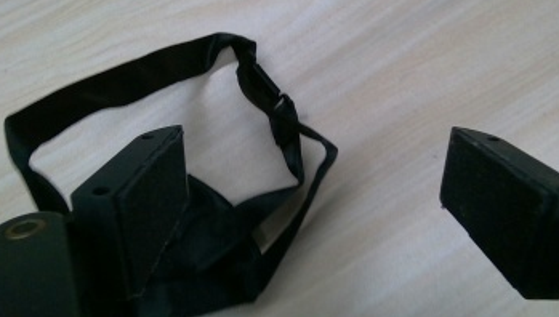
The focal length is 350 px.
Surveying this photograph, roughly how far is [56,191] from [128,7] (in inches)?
3.46

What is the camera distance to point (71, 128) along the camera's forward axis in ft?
0.505

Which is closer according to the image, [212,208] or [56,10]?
[212,208]

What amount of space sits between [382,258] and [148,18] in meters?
0.148

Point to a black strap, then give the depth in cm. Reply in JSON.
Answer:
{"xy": [136, 79], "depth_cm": 15.6}

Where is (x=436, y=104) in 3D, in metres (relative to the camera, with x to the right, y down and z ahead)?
(0.069, -0.024, 0.150)

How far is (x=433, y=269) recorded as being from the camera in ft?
0.461

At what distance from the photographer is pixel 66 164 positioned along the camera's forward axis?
0.152 m

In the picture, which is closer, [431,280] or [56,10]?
[431,280]

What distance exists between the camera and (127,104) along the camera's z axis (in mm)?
155

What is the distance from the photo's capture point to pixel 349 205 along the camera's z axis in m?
0.145

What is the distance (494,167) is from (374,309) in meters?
0.083

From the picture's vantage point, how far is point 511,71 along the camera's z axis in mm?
151

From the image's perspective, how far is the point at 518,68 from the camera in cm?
15.1

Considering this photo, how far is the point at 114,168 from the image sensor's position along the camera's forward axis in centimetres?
7.9

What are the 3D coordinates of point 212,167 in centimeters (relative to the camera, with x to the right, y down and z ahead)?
(-2.8, 0.4, 14.9)

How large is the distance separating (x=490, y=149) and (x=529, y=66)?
3.88 inches

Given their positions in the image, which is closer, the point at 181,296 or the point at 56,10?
the point at 181,296
